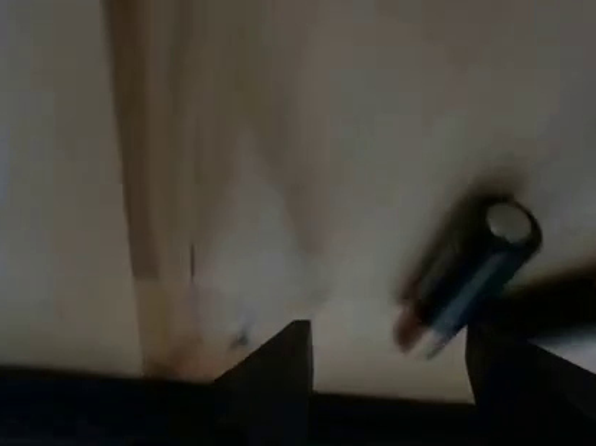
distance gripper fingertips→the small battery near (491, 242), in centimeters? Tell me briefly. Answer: 3.6 cm from the fingertips.
